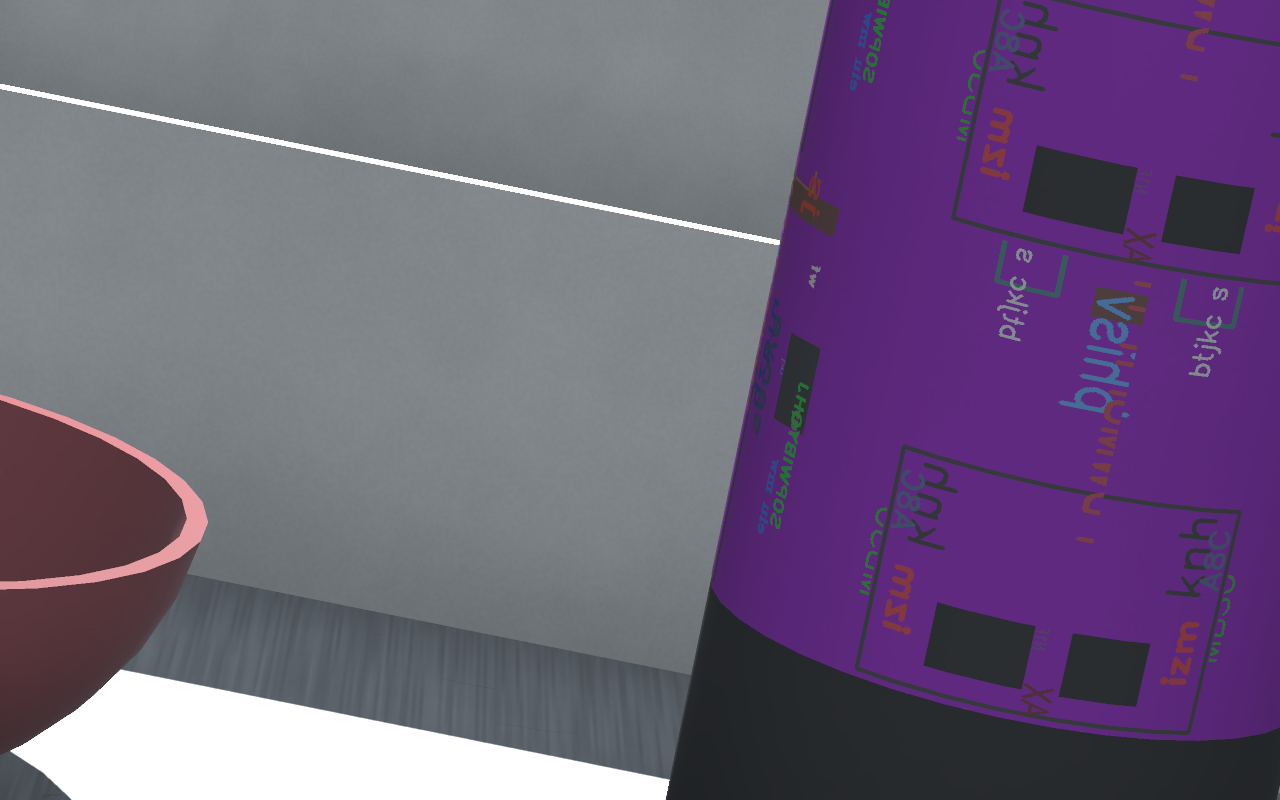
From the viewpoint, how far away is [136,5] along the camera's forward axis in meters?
1.13

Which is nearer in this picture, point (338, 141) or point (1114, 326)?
point (1114, 326)

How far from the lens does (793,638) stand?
24.49 inches

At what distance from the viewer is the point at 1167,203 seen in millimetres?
593

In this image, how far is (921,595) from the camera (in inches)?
23.98

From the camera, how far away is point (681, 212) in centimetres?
113.2

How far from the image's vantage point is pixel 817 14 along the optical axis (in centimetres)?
112.0

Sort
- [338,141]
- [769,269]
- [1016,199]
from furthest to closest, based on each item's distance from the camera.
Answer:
[338,141]
[769,269]
[1016,199]

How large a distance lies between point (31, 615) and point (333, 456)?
6.74 inches

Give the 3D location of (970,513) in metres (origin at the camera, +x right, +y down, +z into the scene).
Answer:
(0.045, 0.015, 0.605)

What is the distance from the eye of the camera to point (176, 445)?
74.3 cm

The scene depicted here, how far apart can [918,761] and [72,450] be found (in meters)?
0.14

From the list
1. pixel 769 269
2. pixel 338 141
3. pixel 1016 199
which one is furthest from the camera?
pixel 338 141

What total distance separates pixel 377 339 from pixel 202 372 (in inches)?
1.18

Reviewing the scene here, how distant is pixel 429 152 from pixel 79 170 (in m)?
0.40

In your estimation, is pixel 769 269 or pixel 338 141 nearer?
pixel 769 269

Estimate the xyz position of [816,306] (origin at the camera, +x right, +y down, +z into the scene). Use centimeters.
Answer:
(2.5, -1.3, 62.0)

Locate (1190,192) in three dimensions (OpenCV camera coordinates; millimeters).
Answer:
(74, -28, 593)

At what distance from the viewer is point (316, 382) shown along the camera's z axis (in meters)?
0.74

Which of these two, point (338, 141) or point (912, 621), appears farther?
point (338, 141)

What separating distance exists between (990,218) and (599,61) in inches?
20.98

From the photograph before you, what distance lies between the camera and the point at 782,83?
1.12 metres

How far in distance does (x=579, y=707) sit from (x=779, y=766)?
0.10 metres
